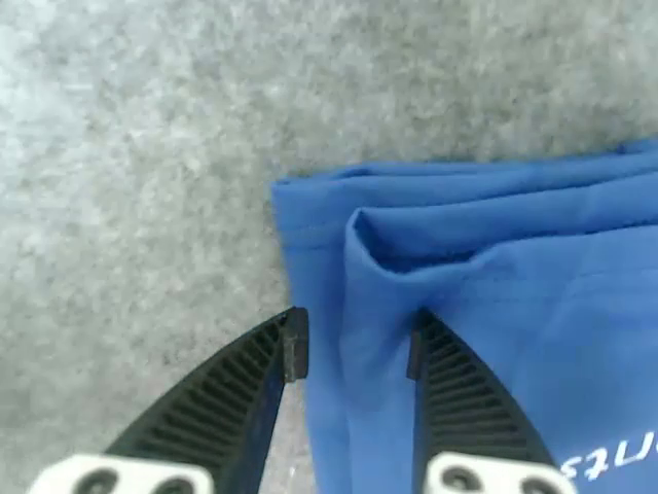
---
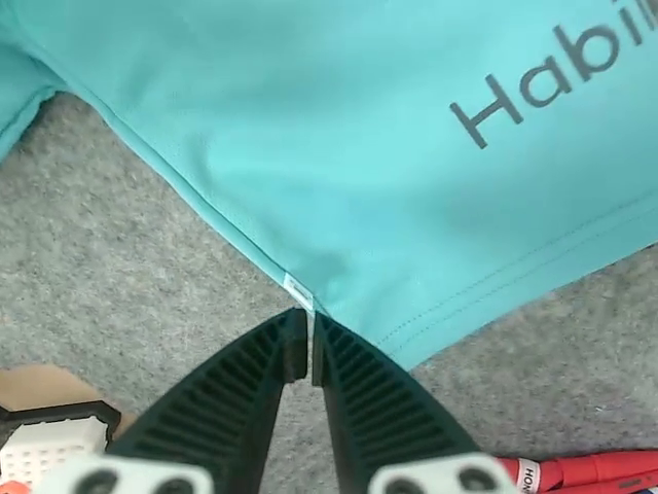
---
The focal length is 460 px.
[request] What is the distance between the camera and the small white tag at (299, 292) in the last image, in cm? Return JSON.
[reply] {"result_cm": 19.5}
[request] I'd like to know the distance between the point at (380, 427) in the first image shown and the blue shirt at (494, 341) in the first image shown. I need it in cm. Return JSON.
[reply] {"result_cm": 4.8}
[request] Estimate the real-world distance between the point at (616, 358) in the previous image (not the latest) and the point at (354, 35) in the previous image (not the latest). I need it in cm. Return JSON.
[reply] {"result_cm": 12.0}
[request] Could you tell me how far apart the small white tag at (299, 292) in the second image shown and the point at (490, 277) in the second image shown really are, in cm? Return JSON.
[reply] {"result_cm": 7.9}
